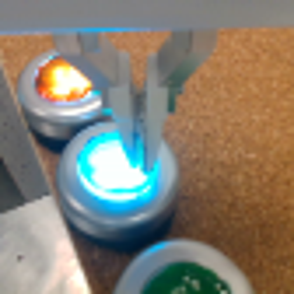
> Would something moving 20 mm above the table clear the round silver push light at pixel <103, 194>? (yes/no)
No
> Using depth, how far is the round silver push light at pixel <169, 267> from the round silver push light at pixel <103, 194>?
48 mm
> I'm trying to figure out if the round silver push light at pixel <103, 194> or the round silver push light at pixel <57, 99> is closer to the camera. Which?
The round silver push light at pixel <103, 194>
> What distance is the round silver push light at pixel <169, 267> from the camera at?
167 mm
